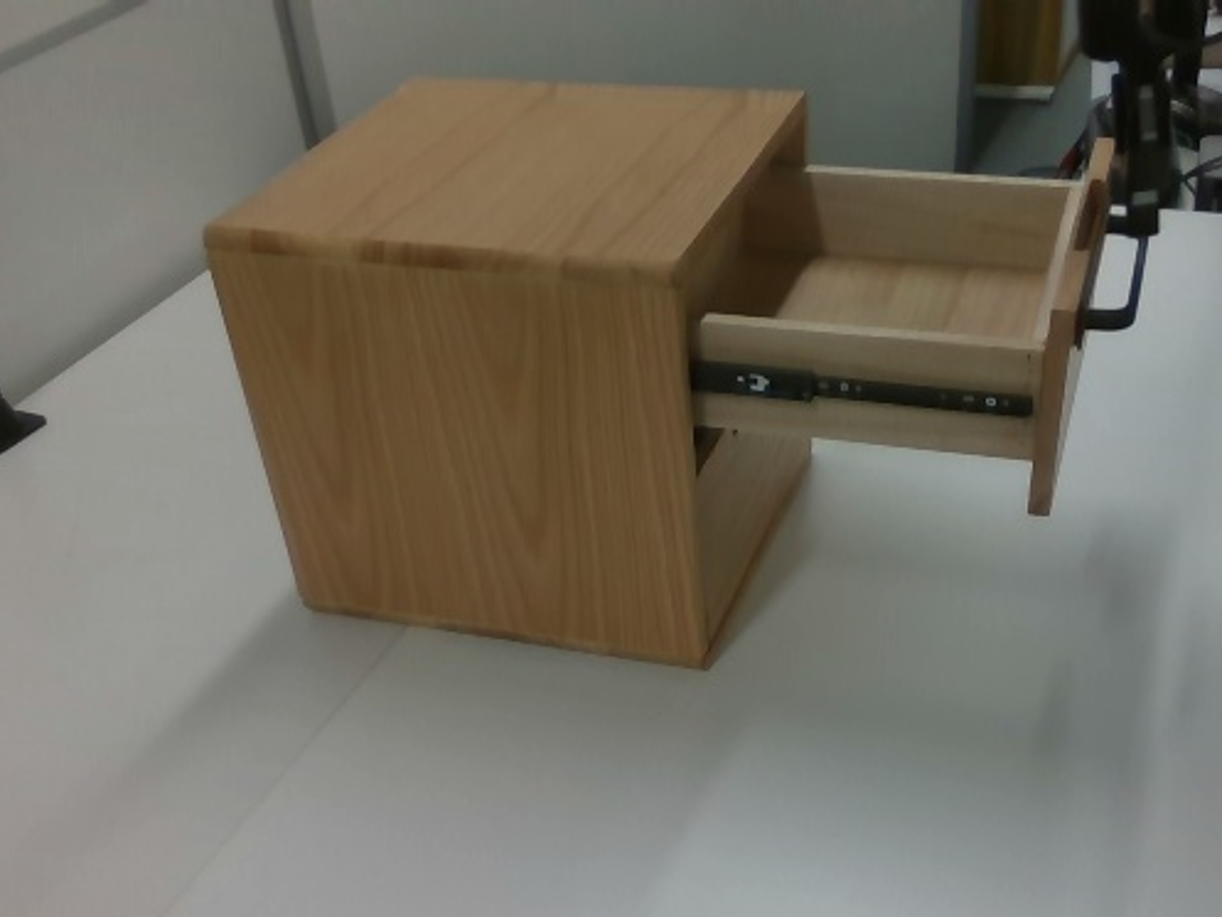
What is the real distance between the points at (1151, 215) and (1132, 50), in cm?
12.2
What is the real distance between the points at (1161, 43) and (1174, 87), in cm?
4.0
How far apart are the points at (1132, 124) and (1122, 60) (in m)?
0.04
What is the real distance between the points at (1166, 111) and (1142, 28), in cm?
6.6
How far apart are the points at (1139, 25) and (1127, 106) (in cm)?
5.6
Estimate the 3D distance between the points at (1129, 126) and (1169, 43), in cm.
5.9
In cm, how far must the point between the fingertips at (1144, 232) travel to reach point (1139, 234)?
0.7
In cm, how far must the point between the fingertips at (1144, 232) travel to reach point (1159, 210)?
2.1
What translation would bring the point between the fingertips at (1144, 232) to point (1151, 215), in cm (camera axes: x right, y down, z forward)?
-0.2, -0.7, -2.1
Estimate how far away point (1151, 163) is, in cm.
95.7
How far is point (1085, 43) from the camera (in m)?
0.95
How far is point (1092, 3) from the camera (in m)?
0.93
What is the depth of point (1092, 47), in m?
0.95
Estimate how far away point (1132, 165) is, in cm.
95.9
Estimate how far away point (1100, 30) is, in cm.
93.4
